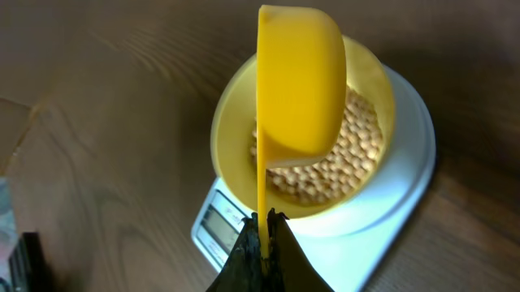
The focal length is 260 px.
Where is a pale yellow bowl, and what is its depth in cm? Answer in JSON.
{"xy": [367, 80], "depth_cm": 15.5}
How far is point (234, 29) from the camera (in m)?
0.35
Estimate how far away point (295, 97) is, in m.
0.09
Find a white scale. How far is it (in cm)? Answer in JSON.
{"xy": [345, 238], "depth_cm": 18.1}
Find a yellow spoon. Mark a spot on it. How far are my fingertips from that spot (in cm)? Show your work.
Where the fingertips would meet: pixel (256, 241), depth ≈ 9.5 cm
Yellow spoon: pixel (301, 49), depth ≈ 9.2 cm
Ahead = object depth − fingertip depth = 9.2 − 9.5 = -0.3 cm
Right of the fingertips ≈ 1.5 cm
Down from the fingertips ≈ -6.8 cm
Straight-line distance = √(ahead² + right² + down²) = √((-0.3)² + 1.5² + (-6.8)²) = 7.0 cm
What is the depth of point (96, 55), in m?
0.59
